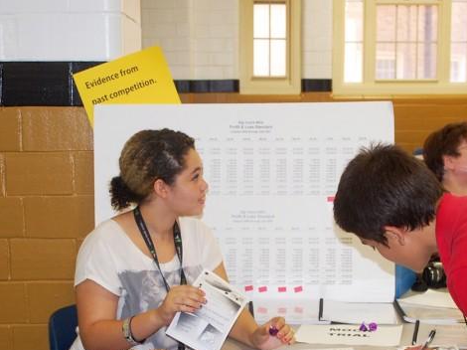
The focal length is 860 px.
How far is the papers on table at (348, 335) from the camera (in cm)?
247.9
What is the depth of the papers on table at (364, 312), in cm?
271.7
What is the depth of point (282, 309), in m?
2.760
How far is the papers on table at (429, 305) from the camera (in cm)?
279.1
